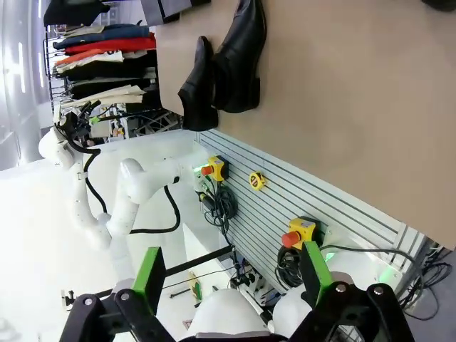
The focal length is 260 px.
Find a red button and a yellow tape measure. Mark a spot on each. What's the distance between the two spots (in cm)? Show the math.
Red button: at (292, 238), depth: about 65.2 cm
Yellow tape measure: at (257, 181), depth: about 85.8 cm
Difference across the image: about 16.3 cm
Depth difference = 85.8 - 65.2 = 20.6 cm
Straight-line distance = sqrt(difference across the image^2 + depth difference^2) = sqrt(16.3^2 + 20.6^2) = 26.3 cm
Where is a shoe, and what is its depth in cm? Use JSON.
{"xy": [236, 58], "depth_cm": 47.3}
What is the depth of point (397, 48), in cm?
26.5
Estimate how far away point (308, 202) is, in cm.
69.9
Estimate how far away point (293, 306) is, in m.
0.451
